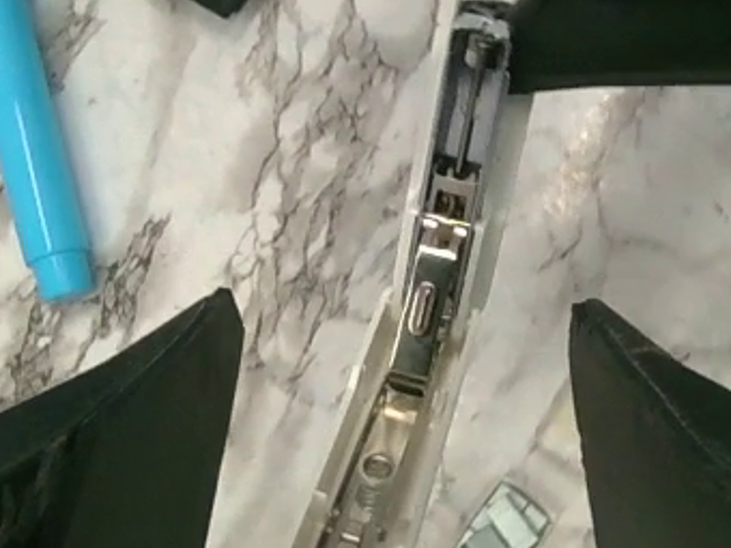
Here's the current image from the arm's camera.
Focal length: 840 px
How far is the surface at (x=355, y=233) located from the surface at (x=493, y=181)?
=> 206 mm
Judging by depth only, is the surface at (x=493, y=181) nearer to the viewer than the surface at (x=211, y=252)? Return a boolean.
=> true
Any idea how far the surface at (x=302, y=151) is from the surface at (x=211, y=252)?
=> 69 mm
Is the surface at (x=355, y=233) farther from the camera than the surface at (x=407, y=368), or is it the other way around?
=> the surface at (x=355, y=233)
